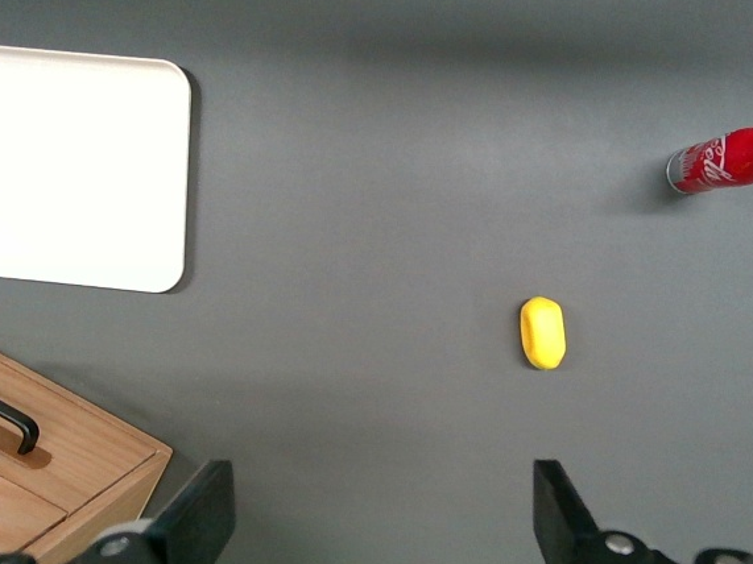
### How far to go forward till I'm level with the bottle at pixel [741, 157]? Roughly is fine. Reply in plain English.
In the pointing direction, the distance still to close between the jaws and the bottle at pixel [741, 157] is 31 centimeters.

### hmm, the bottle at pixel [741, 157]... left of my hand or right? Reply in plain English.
Relative to the end effector, the bottle at pixel [741, 157] falls on the right.

